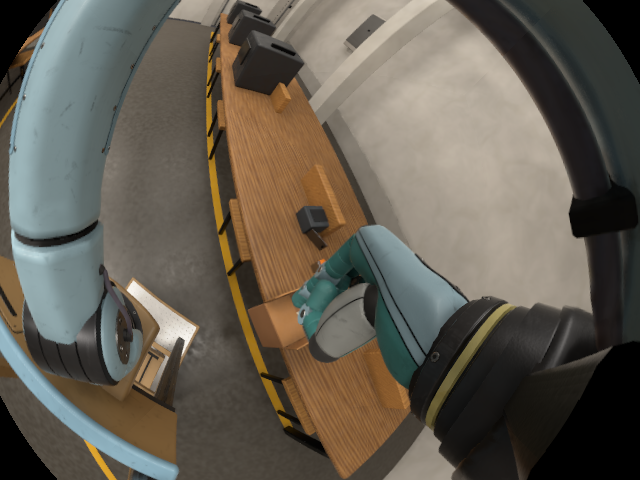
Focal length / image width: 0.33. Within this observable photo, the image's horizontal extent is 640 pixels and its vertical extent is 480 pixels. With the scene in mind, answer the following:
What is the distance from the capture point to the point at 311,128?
1.85m

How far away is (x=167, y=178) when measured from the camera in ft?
4.99

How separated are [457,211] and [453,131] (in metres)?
1.10

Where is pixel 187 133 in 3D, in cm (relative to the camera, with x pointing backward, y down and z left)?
(-180.4, -114.8, 142.8)

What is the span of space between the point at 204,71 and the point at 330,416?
4.34 meters

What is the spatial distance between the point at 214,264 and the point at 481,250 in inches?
116.02

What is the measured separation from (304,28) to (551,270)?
7738 mm

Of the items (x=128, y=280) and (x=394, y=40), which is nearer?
(x=128, y=280)

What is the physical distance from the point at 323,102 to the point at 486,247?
2.81 metres

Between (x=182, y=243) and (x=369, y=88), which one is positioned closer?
(x=182, y=243)

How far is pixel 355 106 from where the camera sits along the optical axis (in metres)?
3.36

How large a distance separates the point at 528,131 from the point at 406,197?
2052 millimetres

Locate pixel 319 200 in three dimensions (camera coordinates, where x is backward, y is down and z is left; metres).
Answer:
(-1.310, -0.244, 0.003)

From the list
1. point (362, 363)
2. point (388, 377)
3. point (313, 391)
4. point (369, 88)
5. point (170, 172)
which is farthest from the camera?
point (369, 88)

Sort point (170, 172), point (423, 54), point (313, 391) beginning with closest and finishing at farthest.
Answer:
point (313, 391), point (170, 172), point (423, 54)

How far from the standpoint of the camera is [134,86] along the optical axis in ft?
4.81

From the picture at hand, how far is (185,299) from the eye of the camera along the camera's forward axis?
1.30 meters

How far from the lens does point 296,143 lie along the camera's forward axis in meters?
1.59

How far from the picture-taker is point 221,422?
1.02m

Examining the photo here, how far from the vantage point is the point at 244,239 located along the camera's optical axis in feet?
4.21

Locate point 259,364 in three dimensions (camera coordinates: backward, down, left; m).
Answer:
(-1.416, 0.960, 0.466)

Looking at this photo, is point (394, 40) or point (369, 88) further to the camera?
point (369, 88)

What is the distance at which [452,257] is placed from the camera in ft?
8.15
